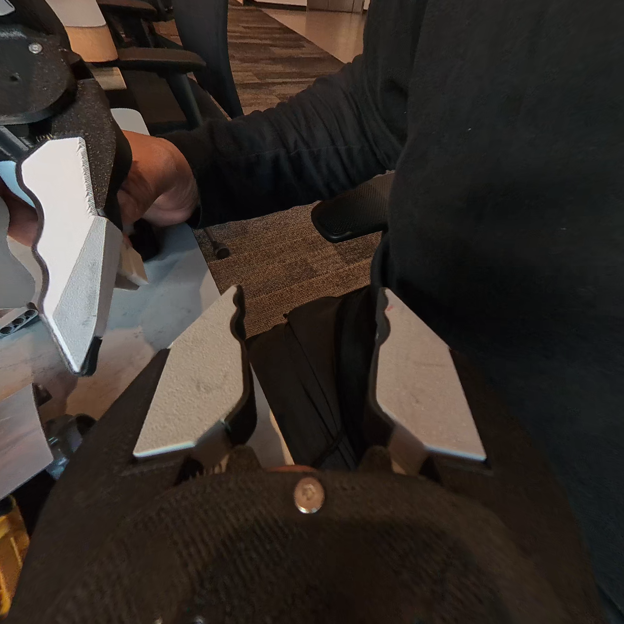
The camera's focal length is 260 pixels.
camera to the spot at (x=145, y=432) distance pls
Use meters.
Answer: 0.064 m
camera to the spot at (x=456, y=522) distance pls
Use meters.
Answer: 0.046 m
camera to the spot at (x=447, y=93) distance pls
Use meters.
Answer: 0.139 m
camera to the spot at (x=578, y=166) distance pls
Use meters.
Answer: 0.098 m
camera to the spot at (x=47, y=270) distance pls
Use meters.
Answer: 0.099 m
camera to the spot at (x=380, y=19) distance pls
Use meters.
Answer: 0.205 m
